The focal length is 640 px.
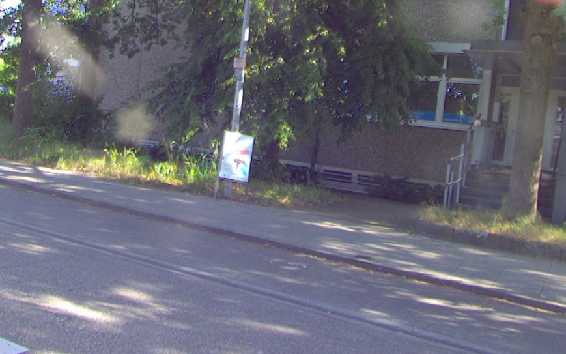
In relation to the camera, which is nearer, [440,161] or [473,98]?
[440,161]

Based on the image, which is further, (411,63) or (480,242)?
(411,63)

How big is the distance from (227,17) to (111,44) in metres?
9.29

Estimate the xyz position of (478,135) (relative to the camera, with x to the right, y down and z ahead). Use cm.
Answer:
(462, -98, 1599)

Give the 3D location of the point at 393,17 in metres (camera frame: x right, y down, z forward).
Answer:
(2.44, -3.44, 14.57)

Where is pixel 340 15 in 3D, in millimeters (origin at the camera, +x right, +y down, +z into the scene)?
(1449, -3991, 16591)

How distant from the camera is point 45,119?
17.3 meters

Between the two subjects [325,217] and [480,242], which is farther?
[325,217]

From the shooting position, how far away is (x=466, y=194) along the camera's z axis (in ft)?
53.9

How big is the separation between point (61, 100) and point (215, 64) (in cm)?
543

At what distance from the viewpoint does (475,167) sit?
56.2 feet

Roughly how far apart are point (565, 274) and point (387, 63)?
7.04 meters

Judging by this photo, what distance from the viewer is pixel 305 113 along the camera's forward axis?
48.6ft

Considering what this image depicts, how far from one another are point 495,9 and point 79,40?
1774 cm

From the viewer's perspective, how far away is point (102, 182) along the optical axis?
1232cm

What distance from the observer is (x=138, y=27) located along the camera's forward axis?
78.4 feet

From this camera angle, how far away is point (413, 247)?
980 centimetres

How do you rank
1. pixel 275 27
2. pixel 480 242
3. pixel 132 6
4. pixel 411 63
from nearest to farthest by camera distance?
pixel 480 242, pixel 275 27, pixel 411 63, pixel 132 6

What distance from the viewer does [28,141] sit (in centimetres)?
1530

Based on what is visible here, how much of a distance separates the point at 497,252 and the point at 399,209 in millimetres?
5200

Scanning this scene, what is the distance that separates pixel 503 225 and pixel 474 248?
1.06 meters

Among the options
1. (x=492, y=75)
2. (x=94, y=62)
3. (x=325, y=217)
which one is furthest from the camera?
(x=94, y=62)

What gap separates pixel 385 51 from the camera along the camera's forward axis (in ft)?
48.8
